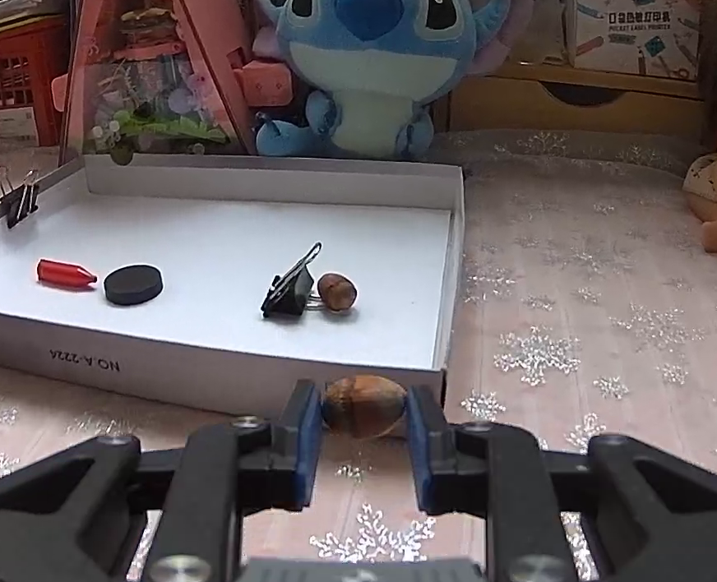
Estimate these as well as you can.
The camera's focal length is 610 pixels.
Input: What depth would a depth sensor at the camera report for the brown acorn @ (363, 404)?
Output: ~133 millimetres
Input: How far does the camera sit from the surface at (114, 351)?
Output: ~236 millimetres
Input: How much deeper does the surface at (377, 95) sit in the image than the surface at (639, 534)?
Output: ~349 millimetres
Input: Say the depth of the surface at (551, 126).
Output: ~492 millimetres
